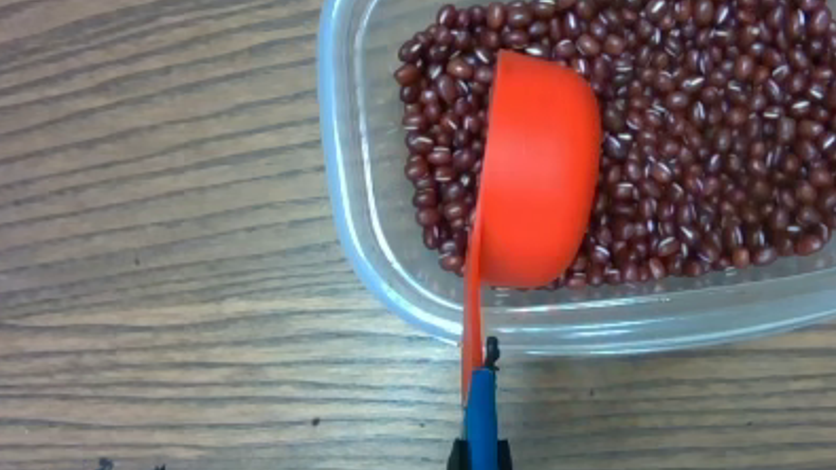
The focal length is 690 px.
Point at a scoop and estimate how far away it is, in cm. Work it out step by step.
Position in the image: (544, 136)
Edges: (475, 225), (580, 241)
Size in pixels = √((580 - 475)² + (241 - 225)²) = 106 px
Physical size ≈ 2.7 cm
Depth = focal length · physical size / size in pixels = 690 · 2.7 / 106 = 17.6 cm
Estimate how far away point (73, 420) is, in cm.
25.0
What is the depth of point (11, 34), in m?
0.256
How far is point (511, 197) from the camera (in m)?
0.161
